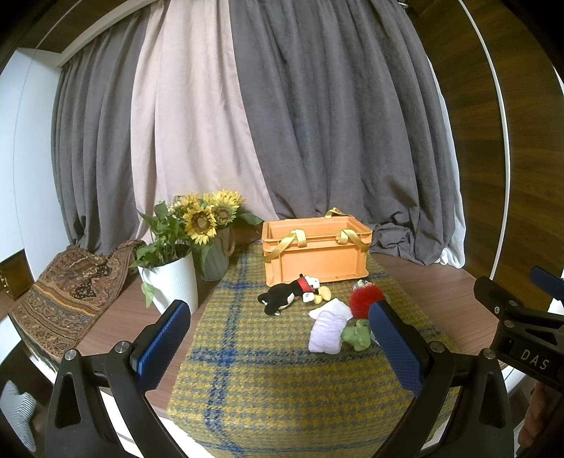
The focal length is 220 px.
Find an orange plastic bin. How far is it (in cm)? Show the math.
Pixel: (326, 248)
Edge pixels: (264, 253), (369, 246)
Size in pixels = √((369 - 264)² + (253 - 246)²) = 105 px
Actual size ≈ 27.6 cm
Distance from the camera = focal length · actual size / size in pixels = 220 · 27.6 / 105 = 57.8 cm
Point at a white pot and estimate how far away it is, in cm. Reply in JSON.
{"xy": [173, 280], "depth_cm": 41.9}
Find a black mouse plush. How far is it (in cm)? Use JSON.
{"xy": [281, 295], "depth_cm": 46.6}
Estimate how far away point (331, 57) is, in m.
0.512
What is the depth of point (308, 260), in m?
0.558
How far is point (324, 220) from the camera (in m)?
0.696
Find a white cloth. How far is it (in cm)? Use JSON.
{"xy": [328, 328], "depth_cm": 34.6}
